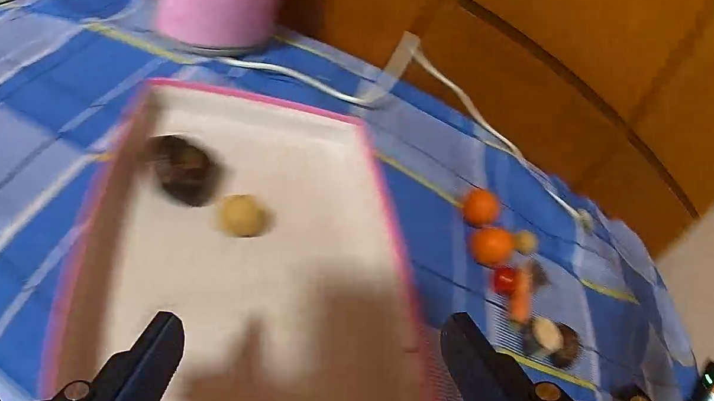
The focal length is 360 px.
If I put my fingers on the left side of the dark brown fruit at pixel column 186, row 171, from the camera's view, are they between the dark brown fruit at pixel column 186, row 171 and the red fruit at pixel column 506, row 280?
no
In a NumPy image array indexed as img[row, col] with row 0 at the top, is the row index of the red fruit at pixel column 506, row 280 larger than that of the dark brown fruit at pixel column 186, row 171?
yes
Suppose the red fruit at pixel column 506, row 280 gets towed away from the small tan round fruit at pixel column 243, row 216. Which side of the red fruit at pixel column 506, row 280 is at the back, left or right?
left
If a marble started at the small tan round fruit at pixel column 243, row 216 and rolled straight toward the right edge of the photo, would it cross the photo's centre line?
yes
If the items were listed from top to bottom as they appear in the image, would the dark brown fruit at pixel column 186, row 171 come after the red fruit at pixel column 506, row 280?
no
